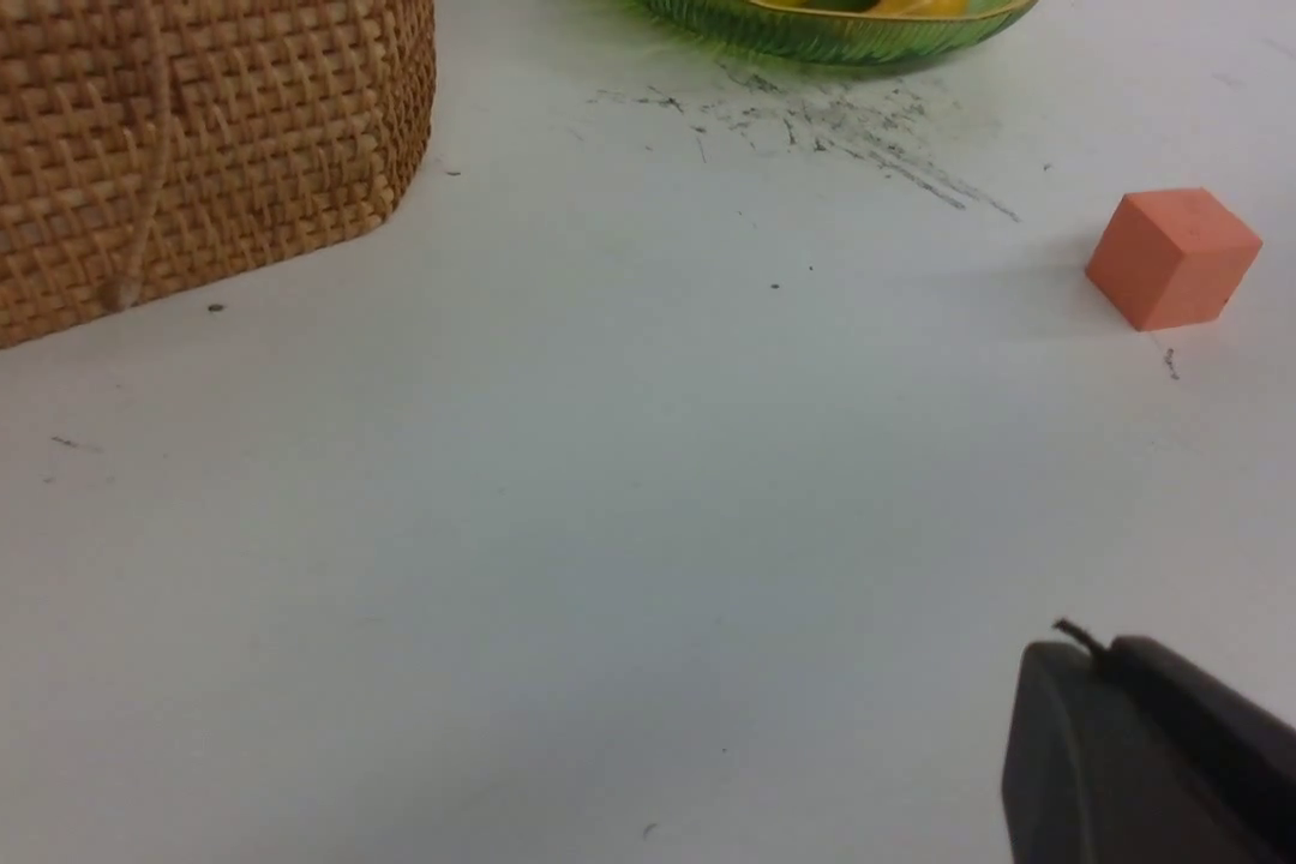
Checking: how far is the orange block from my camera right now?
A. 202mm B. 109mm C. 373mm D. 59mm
C
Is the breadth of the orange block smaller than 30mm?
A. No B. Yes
A
